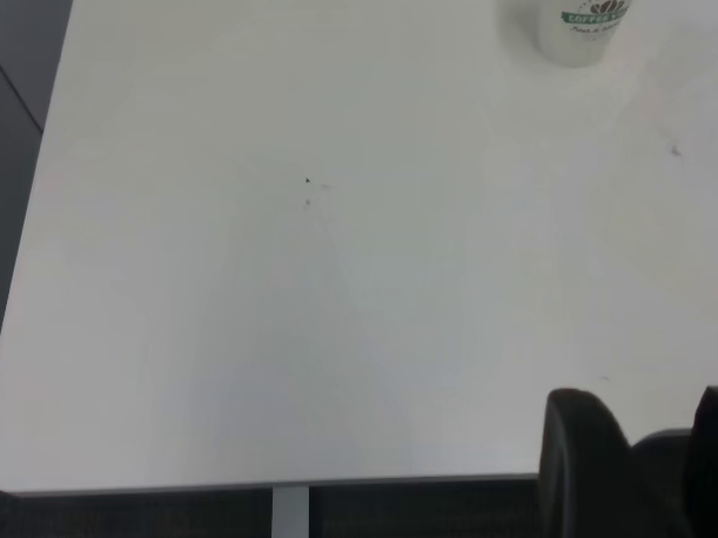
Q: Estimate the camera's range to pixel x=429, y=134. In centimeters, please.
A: Approximately 59 centimeters.
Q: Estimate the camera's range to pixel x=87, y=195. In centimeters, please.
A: Approximately 57 centimeters.
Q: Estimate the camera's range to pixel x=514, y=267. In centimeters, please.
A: Approximately 53 centimeters.
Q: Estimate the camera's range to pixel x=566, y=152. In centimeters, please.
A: Approximately 57 centimeters.
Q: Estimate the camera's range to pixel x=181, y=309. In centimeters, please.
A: Approximately 52 centimeters.
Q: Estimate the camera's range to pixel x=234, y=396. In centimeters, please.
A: Approximately 49 centimeters.
